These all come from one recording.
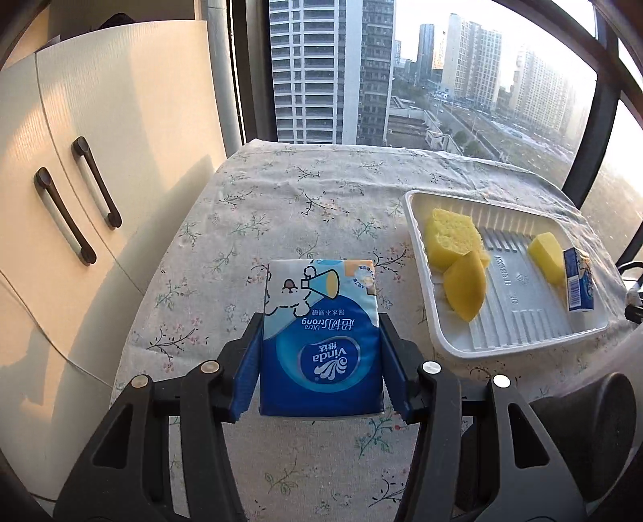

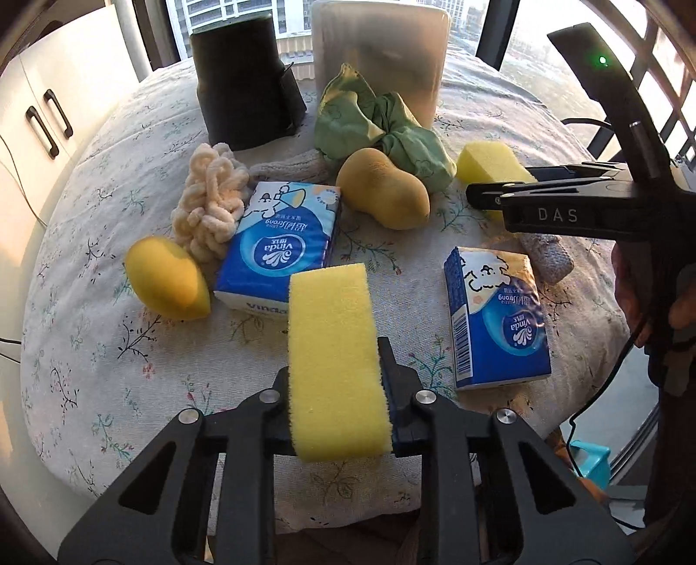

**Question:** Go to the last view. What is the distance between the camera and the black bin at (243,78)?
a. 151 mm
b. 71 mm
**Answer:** a. 151 mm

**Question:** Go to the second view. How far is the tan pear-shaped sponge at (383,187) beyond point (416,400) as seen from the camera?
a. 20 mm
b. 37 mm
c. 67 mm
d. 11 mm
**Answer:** c. 67 mm

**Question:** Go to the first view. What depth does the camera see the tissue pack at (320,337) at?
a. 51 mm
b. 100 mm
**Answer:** b. 100 mm

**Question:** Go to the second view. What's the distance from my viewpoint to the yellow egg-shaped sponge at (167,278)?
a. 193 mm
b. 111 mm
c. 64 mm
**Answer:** b. 111 mm

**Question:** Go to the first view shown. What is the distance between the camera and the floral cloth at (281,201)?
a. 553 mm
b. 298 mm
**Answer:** b. 298 mm

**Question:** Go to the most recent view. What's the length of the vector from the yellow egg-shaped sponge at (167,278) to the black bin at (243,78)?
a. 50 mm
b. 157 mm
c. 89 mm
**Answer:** b. 157 mm

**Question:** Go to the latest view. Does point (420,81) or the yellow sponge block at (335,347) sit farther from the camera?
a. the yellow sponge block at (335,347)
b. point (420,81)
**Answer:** b. point (420,81)

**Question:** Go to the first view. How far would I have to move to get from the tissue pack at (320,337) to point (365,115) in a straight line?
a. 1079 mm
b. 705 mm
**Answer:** b. 705 mm

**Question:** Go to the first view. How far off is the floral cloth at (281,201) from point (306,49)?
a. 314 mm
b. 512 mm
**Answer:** b. 512 mm

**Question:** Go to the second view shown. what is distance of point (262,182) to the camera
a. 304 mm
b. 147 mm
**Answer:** b. 147 mm

